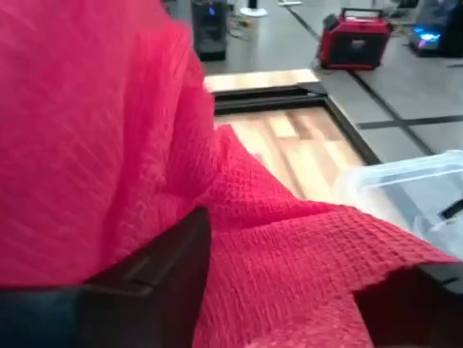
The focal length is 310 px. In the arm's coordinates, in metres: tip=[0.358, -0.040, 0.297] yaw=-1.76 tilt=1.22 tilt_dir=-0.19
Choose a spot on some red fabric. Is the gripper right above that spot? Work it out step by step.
Red fabric: pixel (84, 154)
Where the gripper would land: (275, 226)
Gap right in the image ≈ -0.055 m
Gap up in the image ≈ -0.003 m
Image right, in the arm's axes = (cos(yaw), sin(yaw)) = (cos(-1.76), sin(-1.76)) = (-0.188, -0.982)
Image up, in the arm's axes = (-sin(yaw), cos(yaw)) = (0.982, -0.188)
Move = gap right · image right + gap up · image up = -0.055 · (-0.188, -0.982) + (-0.003) · (0.982, -0.188) = (0.007, 0.055) m
Goal = tip + move = (0.358, -0.040) + (0.007, 0.055) = (0.365, 0.015) m
Distance to move = √(0.007² + 0.055²) = 0.055 m
Lined up (within 0.02 m)? 0.055 ≥ 0.02, so no
